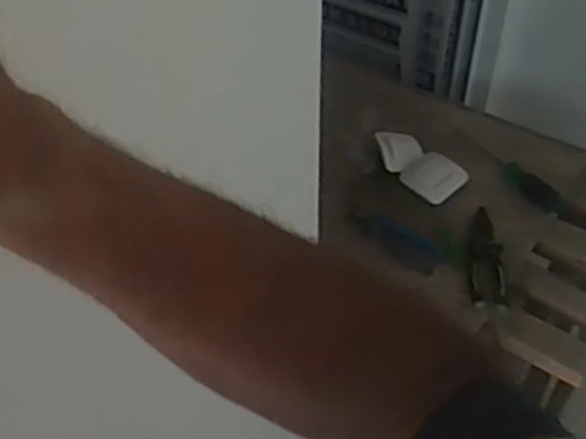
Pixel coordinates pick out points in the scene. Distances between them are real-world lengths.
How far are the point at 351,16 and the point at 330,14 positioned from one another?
1.70 inches

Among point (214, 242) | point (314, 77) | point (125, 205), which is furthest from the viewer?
point (314, 77)

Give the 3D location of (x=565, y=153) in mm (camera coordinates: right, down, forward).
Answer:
(413, -103, 1203)

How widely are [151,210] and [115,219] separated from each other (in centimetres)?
1.6

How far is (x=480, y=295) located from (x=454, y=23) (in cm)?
54.1

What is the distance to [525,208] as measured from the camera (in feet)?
3.768

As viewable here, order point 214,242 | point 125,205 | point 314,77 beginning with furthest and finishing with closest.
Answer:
point 314,77 → point 214,242 → point 125,205

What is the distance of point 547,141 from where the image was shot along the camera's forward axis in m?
1.201

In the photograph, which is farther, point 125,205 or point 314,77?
point 314,77

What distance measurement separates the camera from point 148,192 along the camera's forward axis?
0.916ft

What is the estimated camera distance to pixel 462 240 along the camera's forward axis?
1.100 metres

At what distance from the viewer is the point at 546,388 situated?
131.0cm

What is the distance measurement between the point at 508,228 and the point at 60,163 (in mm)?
998

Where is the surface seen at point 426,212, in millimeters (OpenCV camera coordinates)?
(191, -12, 1131)

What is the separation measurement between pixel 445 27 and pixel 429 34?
2.9cm

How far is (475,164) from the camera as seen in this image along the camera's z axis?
1.196 metres

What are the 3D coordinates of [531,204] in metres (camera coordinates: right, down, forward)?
(0.343, -0.024, 1.144)

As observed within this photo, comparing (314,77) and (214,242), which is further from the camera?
(314,77)

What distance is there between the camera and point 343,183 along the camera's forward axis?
1148 millimetres

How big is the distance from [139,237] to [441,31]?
115.9 centimetres

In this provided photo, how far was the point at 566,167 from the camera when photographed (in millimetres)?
1193

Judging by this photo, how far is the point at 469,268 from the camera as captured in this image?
108.8 cm
